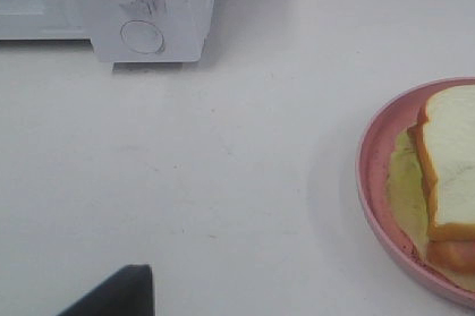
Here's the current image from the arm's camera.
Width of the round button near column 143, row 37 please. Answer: 3.5 centimetres
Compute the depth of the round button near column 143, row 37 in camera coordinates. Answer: 49.7 centimetres
